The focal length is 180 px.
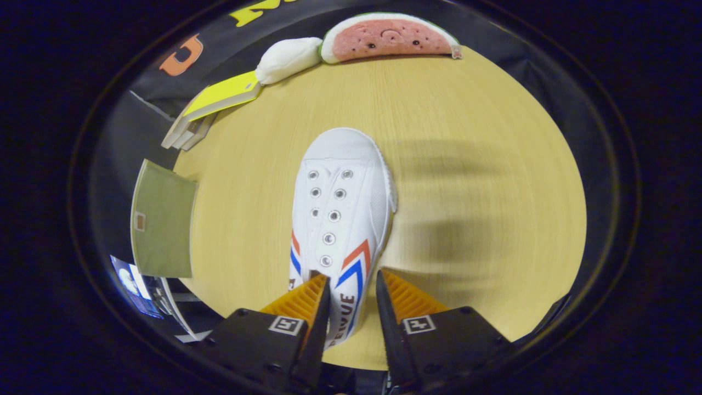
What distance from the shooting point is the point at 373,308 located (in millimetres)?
146

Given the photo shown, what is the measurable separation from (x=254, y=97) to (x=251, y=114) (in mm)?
78

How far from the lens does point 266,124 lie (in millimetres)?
263

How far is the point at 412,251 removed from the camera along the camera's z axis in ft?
0.492

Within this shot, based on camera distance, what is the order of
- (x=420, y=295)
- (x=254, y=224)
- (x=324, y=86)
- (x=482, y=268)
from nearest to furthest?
(x=420, y=295) → (x=482, y=268) → (x=254, y=224) → (x=324, y=86)

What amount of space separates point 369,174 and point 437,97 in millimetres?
182

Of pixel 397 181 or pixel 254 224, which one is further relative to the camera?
pixel 254 224

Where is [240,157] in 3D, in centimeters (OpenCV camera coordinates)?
(-20.7, -9.0, 25.7)

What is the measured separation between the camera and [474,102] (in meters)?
0.169

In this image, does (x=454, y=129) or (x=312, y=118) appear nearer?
(x=454, y=129)

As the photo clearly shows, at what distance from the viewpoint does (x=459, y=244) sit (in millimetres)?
139

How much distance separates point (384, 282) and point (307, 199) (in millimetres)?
97

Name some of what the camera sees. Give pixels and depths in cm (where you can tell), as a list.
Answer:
- olive fabric storage box (162, 220)
- plush watermelon slice (389, 38)
- pale wood-grain round bench (466, 136): 16.1 cm

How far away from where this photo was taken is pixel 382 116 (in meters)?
0.197

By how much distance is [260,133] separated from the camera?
260 mm

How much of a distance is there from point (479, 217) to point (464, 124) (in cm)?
12.9

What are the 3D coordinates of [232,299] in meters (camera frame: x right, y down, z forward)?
(-0.209, 0.190, 0.193)

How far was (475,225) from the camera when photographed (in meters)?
0.138
